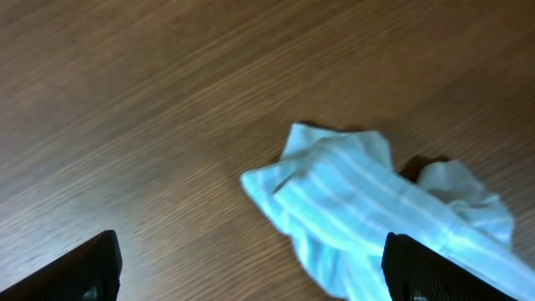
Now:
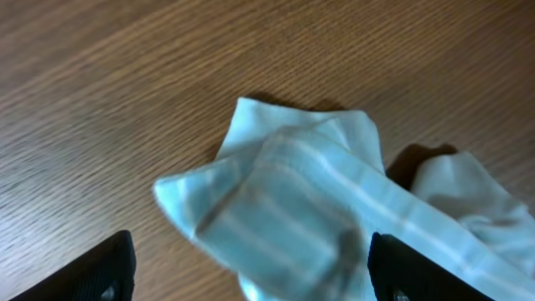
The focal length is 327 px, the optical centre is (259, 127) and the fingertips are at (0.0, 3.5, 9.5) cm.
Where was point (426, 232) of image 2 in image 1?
[418, 206]
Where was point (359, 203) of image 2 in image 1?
[368, 183]
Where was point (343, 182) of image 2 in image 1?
[359, 171]
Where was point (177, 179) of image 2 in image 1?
[256, 172]
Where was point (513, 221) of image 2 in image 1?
[486, 205]
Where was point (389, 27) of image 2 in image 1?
[395, 76]
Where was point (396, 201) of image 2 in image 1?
[395, 183]
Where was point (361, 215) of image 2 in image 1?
[370, 191]
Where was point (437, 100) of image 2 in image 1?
[433, 124]
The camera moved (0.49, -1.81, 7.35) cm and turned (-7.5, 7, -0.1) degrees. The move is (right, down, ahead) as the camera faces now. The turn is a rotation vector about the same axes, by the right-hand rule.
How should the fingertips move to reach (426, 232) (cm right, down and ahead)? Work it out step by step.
In image 1: (418, 206)
Lens distortion: small
With the camera's turn undone = (418, 206) rotated by (7.5, -7, 0.1) degrees = (368, 159)
Parallax in y = 159 - 232 = -73 px
Pixels from centre = 159 - 127 = 32 px
Depth = (focal length · move down - pixels from centre · move ahead) / parallax = (327 · (-1.81) - 32 · 7.35) / (-73) = (-591.87 - 235.2) / (-73) = -827.07 / (-73) = 11.3 cm
Right of the camera = (x - centre x) · depth / focal length = (426 - 259) · 11.3 / 327 = 5.8 cm
Down from the camera = (y - centre y) · depth / focal length = (232 - 127) · 11.3 / 327 = 3.6 cm
Offset = (right, down, depth) - fingertips = (5.8, 3.6, 11.3) - (0.0, 3.5, 9.5) = (5.8, 0.1, 1.8) cm
Between the fingers? no
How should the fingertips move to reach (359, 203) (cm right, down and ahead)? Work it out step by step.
In image 1: (368, 183)
Lens distortion: small
With the camera's turn undone = (368, 183) rotated by (7.5, -7, 0.1) degrees = (324, 139)
Parallax in y = 139 - 203 = -64 px
Pixels from centre = 139 - 127 = 12 px
Depth = (focal length · move down - pixels from centre · move ahead) / parallax = (327 · (-1.81) - 12 · 7.35) / (-64) = (-591.87 - 88.2) / (-64) = -680.07 / (-64) = 10.6 cm
Right of the camera = (x - centre x) · depth / focal length = (359 - 259) · 10.6 / 327 = 3.2 cm
Down from the camera = (y - centre y) · depth / focal length = (203 - 127) · 10.6 / 327 = 2.5 cm
Offset = (right, down, depth) - fingertips = (3.2, 2.5, 10.6) - (0.0, 3.5, 9.5) = (3.2, -1.0, 1.1) cm
Between the fingers? maybe
